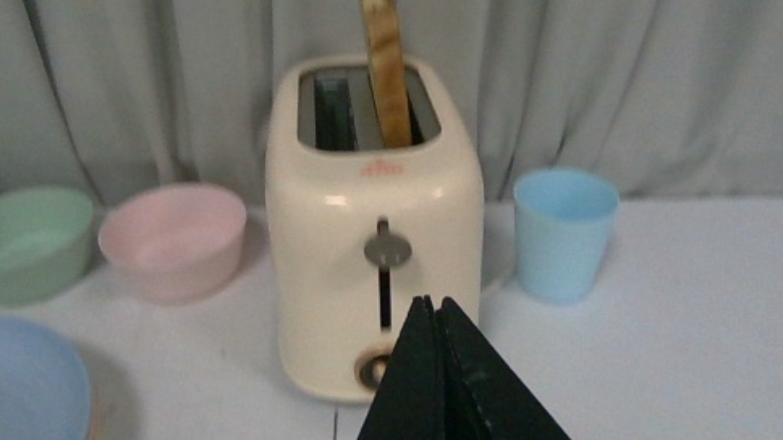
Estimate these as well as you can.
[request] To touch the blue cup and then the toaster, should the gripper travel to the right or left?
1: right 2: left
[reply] 2
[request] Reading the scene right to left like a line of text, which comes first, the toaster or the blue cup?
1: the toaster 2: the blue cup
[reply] 2
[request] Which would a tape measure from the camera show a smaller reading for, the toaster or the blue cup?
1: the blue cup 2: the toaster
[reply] 2
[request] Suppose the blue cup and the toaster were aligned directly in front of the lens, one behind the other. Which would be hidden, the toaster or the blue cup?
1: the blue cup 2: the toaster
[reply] 1
